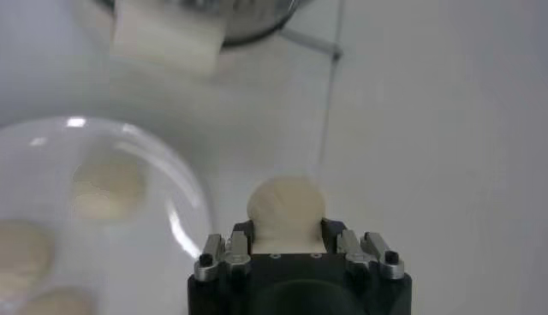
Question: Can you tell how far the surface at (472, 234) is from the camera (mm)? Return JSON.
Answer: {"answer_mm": 766}

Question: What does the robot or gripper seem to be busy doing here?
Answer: It seems to be picking up or moving pale, rounded bun-like items to or from a plate.

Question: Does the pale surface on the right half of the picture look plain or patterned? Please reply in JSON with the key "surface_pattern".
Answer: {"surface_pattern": "plain"}

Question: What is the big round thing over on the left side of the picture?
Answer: It is a shiny white or clear plate.

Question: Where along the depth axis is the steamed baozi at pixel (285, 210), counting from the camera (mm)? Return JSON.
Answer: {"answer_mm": 235}

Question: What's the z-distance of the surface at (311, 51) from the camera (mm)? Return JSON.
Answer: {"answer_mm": 534}

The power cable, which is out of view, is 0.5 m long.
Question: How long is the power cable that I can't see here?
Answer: The power cable is 0.5 m long.

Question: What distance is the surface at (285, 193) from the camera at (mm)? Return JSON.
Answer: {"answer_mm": 239}

